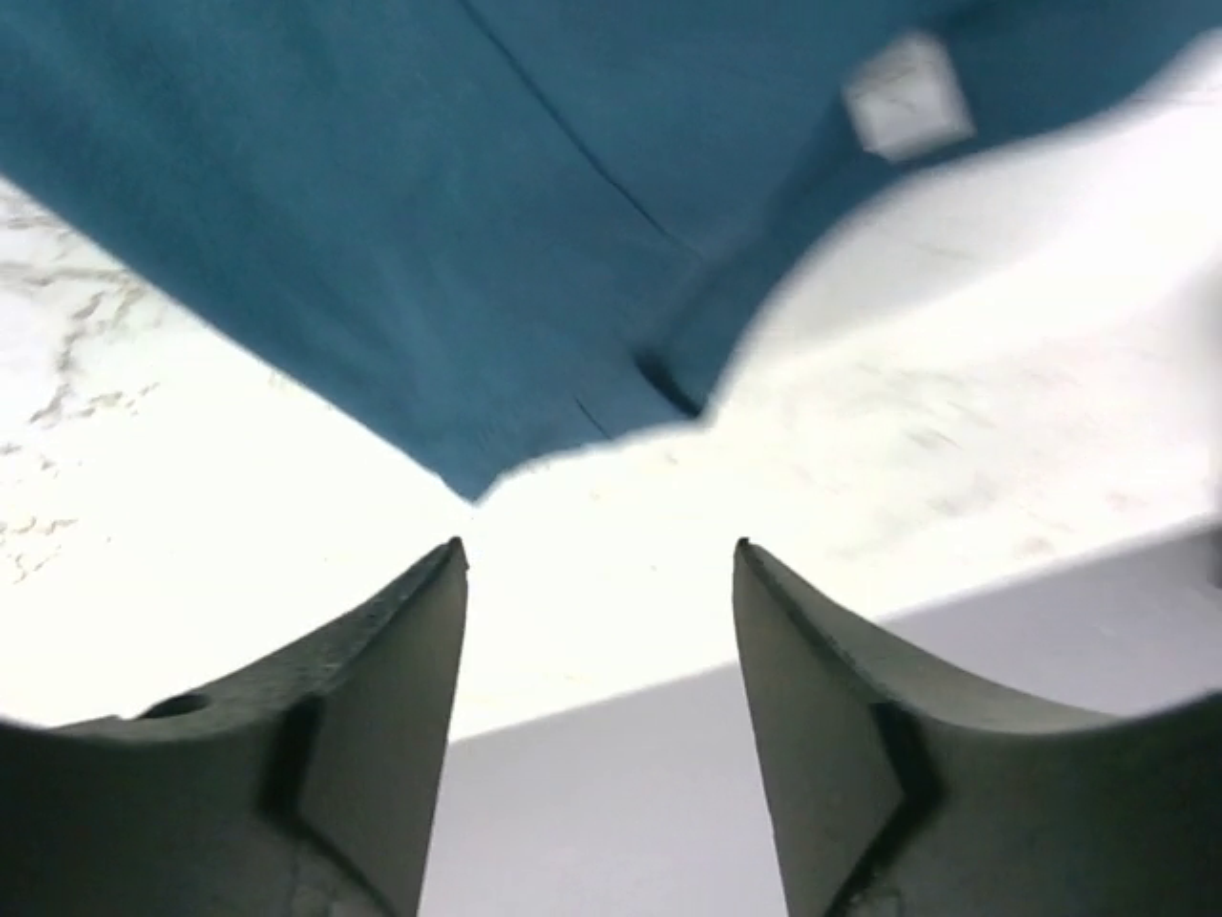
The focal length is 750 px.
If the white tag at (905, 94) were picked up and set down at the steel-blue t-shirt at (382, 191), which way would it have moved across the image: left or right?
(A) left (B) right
(A) left
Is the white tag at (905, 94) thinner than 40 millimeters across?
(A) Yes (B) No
(A) Yes
